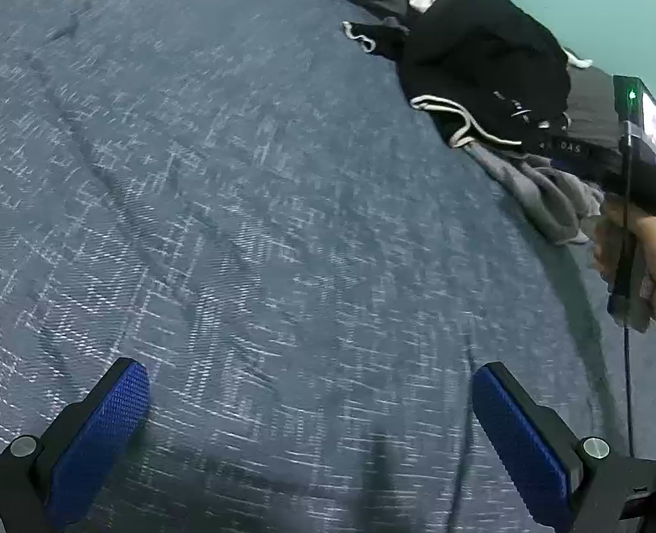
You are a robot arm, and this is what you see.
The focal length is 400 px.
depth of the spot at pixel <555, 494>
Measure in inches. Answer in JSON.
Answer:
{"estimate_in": 2.4}
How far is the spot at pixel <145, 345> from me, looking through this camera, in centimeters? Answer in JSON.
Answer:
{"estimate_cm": 14.0}
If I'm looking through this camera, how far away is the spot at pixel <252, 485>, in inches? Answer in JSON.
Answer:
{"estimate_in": 5.3}
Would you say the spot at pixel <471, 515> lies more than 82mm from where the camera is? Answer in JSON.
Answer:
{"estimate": true}
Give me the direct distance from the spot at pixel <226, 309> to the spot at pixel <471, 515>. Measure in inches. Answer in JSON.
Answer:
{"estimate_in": 6.6}
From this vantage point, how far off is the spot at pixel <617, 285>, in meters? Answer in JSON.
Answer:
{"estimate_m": 0.273}
